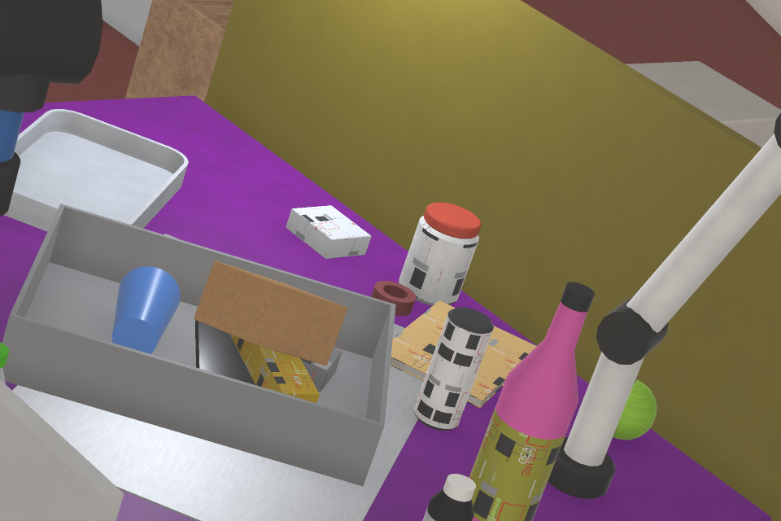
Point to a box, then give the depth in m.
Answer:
(270, 313), 2.419 m

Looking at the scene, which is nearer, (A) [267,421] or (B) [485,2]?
(A) [267,421]

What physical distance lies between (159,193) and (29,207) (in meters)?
0.187

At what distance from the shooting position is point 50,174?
2.868m

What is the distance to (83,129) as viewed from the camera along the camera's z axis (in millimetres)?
2995

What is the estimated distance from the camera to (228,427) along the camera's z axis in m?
2.390

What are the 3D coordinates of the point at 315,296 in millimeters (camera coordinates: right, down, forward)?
(-80, 39, 2461)

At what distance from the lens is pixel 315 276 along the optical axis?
2845mm

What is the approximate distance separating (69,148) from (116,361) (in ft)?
2.149

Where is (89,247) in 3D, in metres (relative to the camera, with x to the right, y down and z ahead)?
(-0.344, -0.014, 2.637)

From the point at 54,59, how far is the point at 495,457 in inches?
24.10

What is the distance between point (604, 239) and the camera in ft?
9.239

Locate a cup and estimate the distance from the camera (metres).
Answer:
(144, 308), 2.479 metres

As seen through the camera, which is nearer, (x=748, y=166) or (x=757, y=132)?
(x=748, y=166)

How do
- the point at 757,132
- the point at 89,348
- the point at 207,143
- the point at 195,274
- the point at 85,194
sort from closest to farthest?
the point at 89,348
the point at 195,274
the point at 85,194
the point at 207,143
the point at 757,132

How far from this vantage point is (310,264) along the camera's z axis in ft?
9.419

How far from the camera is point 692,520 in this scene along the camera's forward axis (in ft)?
8.440

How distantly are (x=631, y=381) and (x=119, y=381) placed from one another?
555mm

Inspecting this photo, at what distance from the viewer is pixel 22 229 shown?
2711mm
